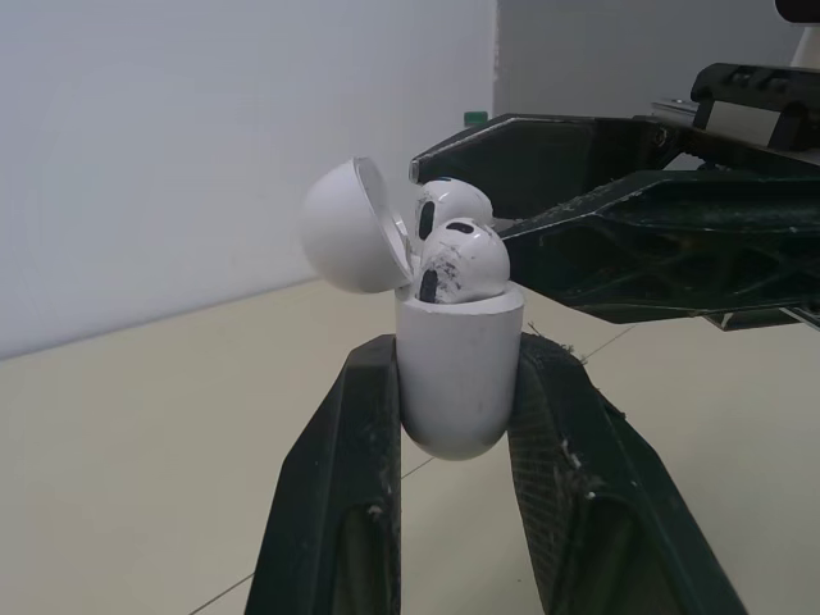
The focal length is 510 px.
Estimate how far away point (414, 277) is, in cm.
7.8
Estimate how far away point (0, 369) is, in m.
0.490
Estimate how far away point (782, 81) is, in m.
0.105
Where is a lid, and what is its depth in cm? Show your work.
Pixel: (354, 237)
Edge pixels: (324, 175), (380, 291)
Size in the image = sqrt((380 - 324)**2 + (291 - 175)**2) = 129 px
True size ~ 2.0 cm
Distance = focal length * true size / size in the image = 510 * 2.0 / 129 = 7.9 cm
